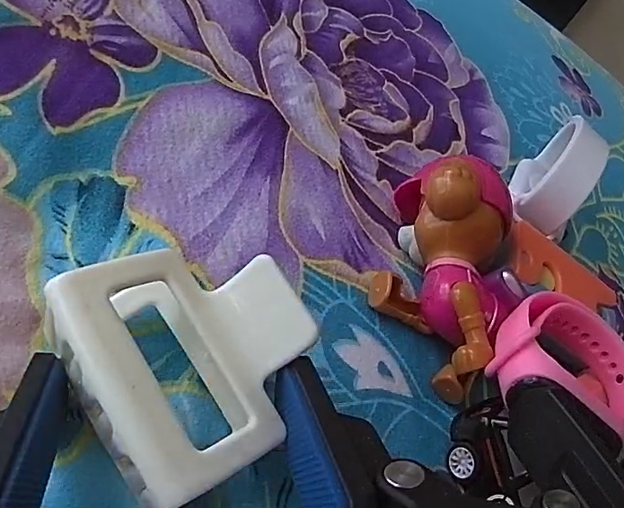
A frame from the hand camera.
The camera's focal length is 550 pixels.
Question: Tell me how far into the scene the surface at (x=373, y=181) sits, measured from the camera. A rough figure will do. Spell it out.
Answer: two hundred millimetres

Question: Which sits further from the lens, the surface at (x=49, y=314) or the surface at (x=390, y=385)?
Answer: the surface at (x=390, y=385)

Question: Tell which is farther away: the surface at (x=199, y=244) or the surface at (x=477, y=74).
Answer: the surface at (x=477, y=74)

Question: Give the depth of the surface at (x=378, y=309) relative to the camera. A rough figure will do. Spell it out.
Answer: one hundred seventy millimetres

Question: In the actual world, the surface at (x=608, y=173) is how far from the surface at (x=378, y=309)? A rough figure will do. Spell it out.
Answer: two hundred fourteen millimetres

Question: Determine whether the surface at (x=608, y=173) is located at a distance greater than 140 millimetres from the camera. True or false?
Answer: true

